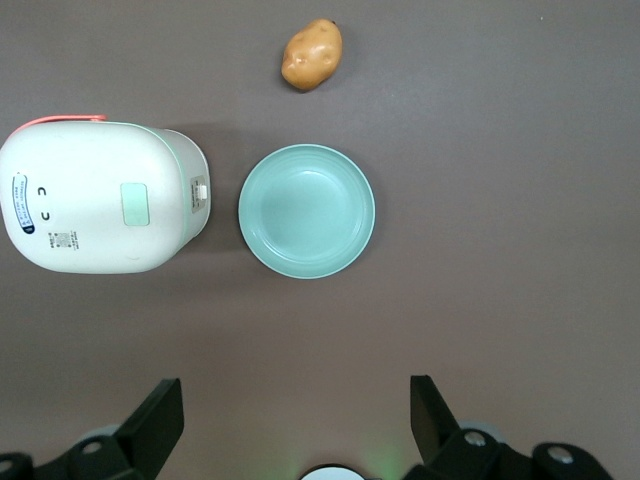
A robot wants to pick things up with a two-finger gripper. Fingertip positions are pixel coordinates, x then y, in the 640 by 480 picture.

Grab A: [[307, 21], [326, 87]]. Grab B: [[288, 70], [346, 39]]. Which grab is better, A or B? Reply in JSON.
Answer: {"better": "A", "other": "finger_hits_object"}

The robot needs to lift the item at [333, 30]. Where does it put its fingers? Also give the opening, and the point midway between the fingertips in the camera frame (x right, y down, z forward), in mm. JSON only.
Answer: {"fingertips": [[290, 32], [335, 81]], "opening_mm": 86, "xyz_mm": [-15, -244, 510]}

